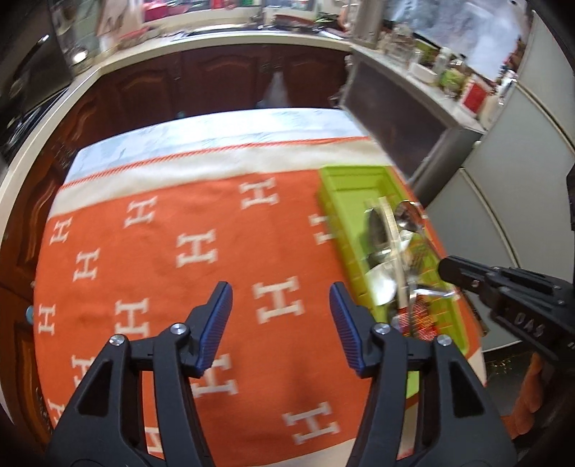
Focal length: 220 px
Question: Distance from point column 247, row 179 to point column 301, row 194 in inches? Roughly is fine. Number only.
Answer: 3

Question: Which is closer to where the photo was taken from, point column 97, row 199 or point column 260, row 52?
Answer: point column 97, row 199

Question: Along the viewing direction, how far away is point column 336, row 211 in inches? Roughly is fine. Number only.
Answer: 10

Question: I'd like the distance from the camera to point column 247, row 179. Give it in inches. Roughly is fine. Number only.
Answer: 12

